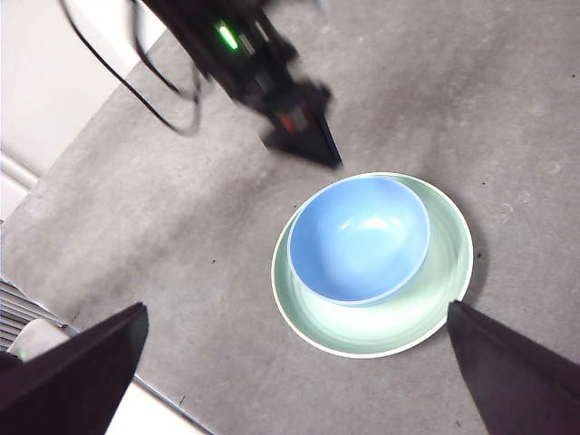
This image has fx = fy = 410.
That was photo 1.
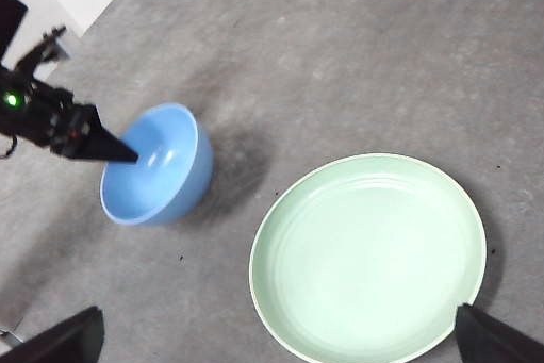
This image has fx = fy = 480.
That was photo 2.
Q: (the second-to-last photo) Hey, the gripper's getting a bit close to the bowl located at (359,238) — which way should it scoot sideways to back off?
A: Left.
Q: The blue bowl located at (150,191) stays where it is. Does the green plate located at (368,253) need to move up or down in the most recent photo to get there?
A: Up.
